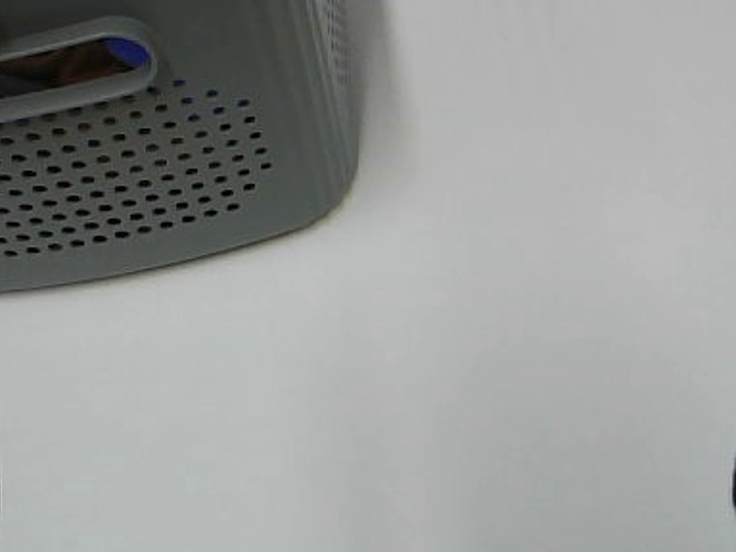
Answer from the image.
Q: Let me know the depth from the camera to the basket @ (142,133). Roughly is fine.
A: Roughly 378 millimetres.
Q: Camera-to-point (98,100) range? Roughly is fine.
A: Roughly 351 millimetres.
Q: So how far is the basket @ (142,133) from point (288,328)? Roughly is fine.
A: Roughly 112 millimetres.
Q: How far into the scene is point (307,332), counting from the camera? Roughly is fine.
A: Roughly 430 millimetres.
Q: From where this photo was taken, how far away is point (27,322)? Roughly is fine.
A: Roughly 456 millimetres.
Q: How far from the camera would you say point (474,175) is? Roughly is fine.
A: Roughly 467 millimetres.
